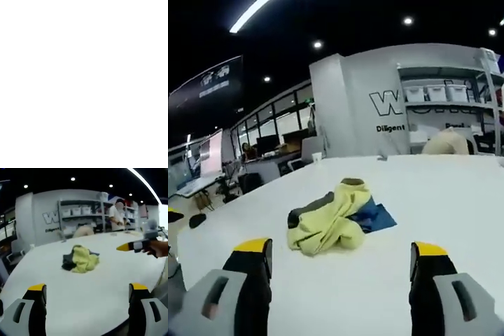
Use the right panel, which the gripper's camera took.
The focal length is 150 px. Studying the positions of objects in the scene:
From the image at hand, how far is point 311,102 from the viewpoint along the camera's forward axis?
354.8 centimetres

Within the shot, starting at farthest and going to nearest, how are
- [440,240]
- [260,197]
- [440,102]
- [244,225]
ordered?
1. [440,102]
2. [260,197]
3. [244,225]
4. [440,240]

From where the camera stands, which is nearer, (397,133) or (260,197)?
(260,197)

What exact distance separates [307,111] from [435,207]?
390.8 centimetres

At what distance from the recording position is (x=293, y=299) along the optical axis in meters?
0.14

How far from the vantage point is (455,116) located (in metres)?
1.81

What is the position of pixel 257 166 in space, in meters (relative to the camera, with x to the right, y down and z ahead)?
(-1.442, -0.033, 2.440)

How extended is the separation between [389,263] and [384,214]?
147 millimetres

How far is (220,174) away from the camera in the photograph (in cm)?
58.5

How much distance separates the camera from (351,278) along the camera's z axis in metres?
0.18

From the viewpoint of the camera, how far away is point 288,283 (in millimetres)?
176

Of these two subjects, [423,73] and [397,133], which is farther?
[397,133]

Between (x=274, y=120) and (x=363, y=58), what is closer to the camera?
(x=363, y=58)

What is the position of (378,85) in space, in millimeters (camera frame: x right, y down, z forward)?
(793, -1548, 2352)

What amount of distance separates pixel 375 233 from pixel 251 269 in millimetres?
271

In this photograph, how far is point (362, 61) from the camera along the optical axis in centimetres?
233.1

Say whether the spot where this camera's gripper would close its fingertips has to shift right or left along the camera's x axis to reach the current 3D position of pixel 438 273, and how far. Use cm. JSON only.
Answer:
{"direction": "right", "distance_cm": 4.5}

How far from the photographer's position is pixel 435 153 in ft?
3.73

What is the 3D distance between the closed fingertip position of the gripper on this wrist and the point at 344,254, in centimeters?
14.6

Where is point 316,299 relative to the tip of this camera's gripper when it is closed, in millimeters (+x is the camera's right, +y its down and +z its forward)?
(-39, 124, 22)

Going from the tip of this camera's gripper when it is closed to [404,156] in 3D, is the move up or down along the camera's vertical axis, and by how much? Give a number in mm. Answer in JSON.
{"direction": "up", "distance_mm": 144}

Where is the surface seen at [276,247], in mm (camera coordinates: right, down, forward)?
(-132, 172, 270)

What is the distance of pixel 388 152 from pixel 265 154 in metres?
2.27

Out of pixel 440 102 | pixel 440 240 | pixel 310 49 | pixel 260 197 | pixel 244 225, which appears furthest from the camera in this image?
pixel 310 49

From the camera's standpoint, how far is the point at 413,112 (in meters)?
2.19

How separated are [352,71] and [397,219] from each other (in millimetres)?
2989

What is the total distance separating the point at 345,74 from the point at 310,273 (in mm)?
2996
